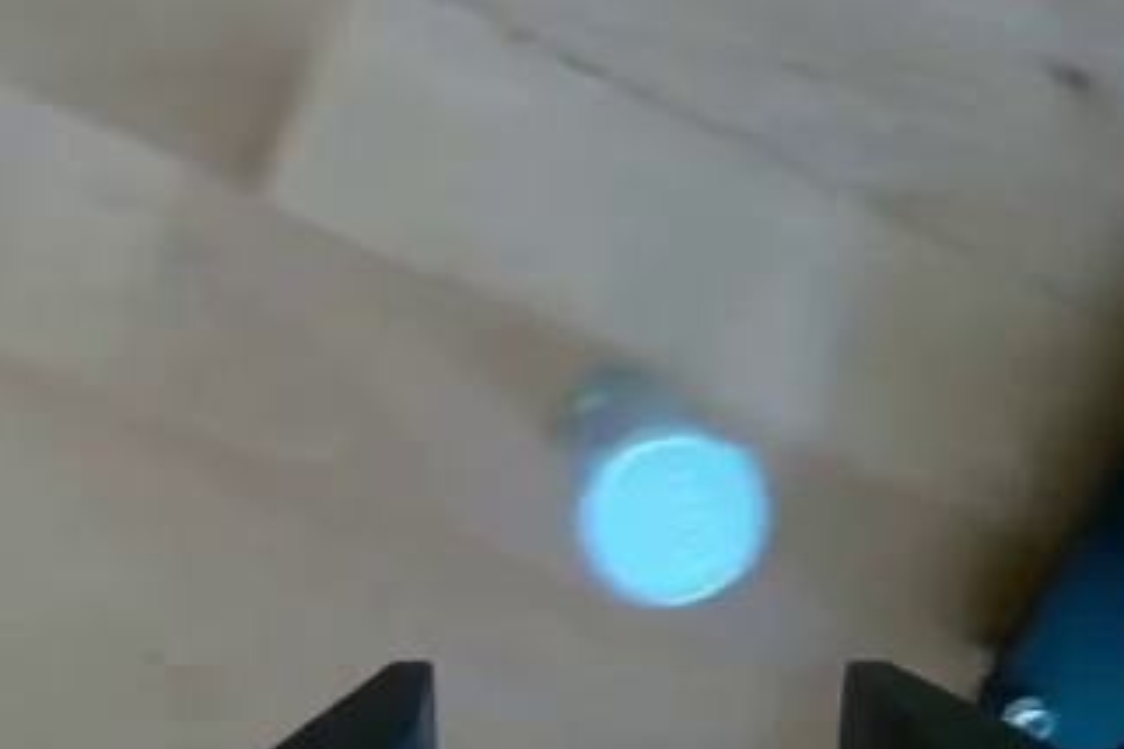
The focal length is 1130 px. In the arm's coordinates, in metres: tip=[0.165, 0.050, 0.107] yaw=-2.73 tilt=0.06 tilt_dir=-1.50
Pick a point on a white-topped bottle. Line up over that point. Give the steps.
White-topped bottle: at (670, 519)
Where the gripper would land: (618, 521)
Gap right in the picture ≈ 0.008 m
Gap up in the picture ≈ 0.000 m
Picture right, in the arm's axes = (cos(yaw), sin(yaw)) = (cos(-2.73), sin(-2.73)) = (-0.916, -0.400)
Picture up, in the arm's axes = (-sin(yaw), cos(yaw)) = (0.400, -0.916)
Move = gap right × picture right + gap up × picture up = 0.008 × (-0.916, -0.400) + 0.000 × (0.400, -0.916) = (-0.007, -0.003) m
New position = tip + move = (0.165, 0.050) + (-0.007, -0.003) = (0.158, 0.047) m
Distance to move = √((-0.007)² + (-0.003)²) = 0.008 m
Lined up before moving (within 0.02 m)? 0.008 < 0.02, so yes
